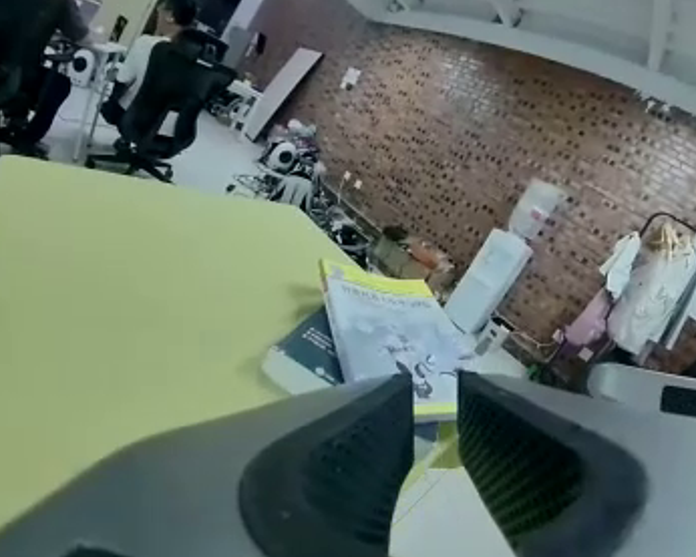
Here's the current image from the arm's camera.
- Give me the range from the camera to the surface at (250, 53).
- 6.18 m
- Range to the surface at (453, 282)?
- 2.57 m
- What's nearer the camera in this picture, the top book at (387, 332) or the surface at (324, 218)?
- The top book at (387, 332)
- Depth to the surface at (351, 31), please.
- 3.82 m
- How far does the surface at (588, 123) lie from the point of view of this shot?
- 1.77 m
